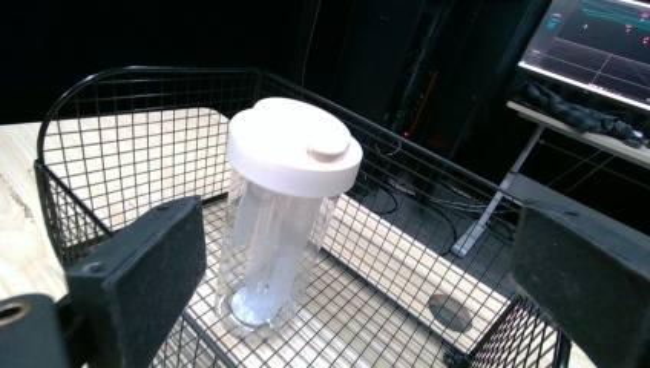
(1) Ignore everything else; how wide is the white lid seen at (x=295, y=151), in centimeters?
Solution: Around 8.0cm across.
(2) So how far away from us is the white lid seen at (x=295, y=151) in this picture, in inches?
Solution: I'd say 7.2in.
